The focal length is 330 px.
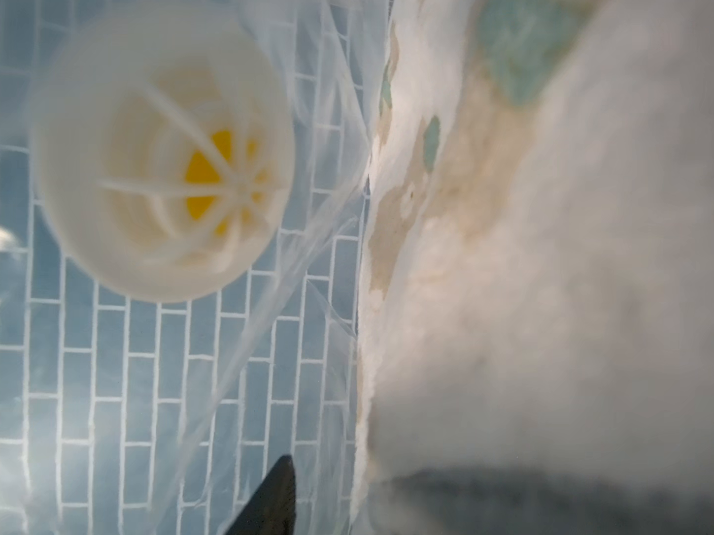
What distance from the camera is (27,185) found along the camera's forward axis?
0.47 m

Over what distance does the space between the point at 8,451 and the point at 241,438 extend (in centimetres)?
31.2

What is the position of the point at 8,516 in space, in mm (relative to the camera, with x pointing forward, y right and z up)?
(483, -497, -331)

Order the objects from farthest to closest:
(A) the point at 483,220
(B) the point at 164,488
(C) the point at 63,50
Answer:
(B) the point at 164,488
(C) the point at 63,50
(A) the point at 483,220

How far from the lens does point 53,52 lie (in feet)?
1.52

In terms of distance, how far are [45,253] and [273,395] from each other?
36.8 centimetres

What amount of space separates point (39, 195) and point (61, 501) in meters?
0.41

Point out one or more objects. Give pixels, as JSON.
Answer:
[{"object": "round white valve cap", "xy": [162, 150]}]

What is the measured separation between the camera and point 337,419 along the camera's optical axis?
0.55 metres

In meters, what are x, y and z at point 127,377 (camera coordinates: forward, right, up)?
(0.497, -0.337, -0.152)

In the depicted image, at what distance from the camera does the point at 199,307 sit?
1.664 feet

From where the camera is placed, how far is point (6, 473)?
480 mm

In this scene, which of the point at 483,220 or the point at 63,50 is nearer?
the point at 483,220

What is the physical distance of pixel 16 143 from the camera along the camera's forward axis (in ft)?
1.52

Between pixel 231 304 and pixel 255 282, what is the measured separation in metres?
0.05

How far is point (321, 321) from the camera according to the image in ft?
1.76

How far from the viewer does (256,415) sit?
1.737ft

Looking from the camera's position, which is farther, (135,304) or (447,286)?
(135,304)
